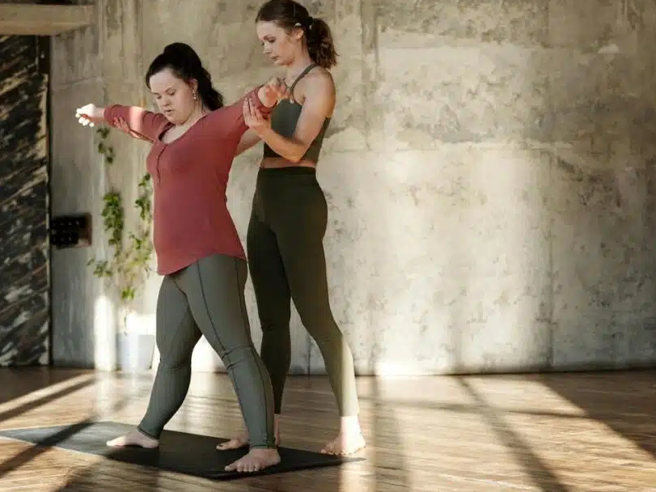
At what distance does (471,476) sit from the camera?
11.7 ft

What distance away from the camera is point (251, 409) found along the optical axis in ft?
12.3

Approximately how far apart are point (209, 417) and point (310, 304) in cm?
153

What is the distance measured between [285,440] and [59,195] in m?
5.45

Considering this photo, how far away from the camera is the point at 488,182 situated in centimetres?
764

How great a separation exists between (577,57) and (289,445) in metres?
4.26

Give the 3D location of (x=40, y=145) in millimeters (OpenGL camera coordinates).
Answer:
(-2240, 783, -9566)

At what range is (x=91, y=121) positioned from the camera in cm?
440

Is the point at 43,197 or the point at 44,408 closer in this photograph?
the point at 44,408

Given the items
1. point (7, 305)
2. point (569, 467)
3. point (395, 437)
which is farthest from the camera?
point (7, 305)

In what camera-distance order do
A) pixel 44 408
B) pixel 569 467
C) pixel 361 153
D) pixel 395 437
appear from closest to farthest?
pixel 569 467 < pixel 395 437 < pixel 44 408 < pixel 361 153

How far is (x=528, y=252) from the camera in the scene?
7668mm

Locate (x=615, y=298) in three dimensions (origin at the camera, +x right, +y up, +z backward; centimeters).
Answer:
(182, -33, -781)

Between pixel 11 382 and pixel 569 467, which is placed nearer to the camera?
pixel 569 467

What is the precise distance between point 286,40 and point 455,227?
3.75 m

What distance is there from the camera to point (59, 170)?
947 centimetres

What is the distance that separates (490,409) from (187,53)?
234cm

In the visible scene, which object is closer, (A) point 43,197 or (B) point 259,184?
(B) point 259,184

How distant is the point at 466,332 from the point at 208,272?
4011mm

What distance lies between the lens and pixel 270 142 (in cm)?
373

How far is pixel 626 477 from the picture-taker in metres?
3.47

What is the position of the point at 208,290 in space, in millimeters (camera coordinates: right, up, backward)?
(-370, -139, -3803)

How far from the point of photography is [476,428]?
480cm
